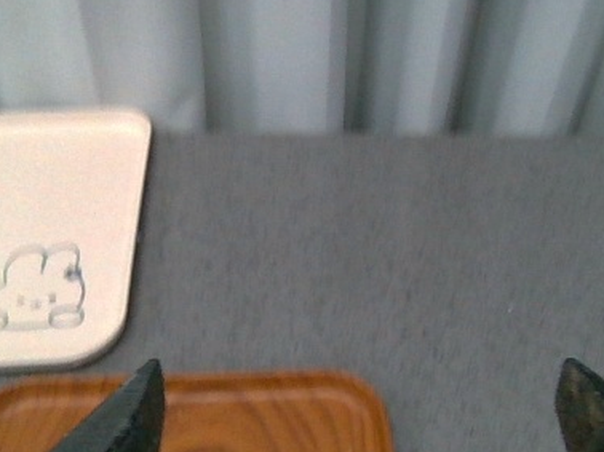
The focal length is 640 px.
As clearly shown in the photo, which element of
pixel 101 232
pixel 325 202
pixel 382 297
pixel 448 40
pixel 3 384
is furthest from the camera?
pixel 448 40

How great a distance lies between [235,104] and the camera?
564mm

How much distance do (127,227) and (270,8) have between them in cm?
20.3

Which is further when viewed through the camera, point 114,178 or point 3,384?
point 114,178

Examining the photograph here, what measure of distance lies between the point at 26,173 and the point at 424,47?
0.336 metres

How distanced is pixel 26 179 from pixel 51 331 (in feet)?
0.544

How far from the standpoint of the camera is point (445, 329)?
0.389 m

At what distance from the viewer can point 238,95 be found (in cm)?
55.8

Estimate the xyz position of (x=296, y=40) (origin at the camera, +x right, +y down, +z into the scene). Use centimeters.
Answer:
(-0.5, -14.9, 51.2)

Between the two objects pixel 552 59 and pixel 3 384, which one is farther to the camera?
pixel 552 59

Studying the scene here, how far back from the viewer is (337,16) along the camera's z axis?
50.1 cm

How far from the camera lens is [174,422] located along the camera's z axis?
1.102ft

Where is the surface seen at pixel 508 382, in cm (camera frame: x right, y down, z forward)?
(11.8, 8.9, 36.1)

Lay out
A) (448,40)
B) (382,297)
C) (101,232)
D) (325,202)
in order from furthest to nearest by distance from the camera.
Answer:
1. (448,40)
2. (325,202)
3. (101,232)
4. (382,297)

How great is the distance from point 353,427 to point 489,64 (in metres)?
0.363

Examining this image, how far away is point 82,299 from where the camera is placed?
0.400m

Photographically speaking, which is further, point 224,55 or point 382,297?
point 224,55

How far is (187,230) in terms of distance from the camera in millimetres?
459

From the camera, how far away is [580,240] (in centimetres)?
45.6

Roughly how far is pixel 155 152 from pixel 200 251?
132 mm

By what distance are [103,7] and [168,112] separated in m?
0.104

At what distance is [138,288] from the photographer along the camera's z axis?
1.361ft

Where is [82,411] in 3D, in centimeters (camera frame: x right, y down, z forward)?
(-11.8, 10.0, 34.0)
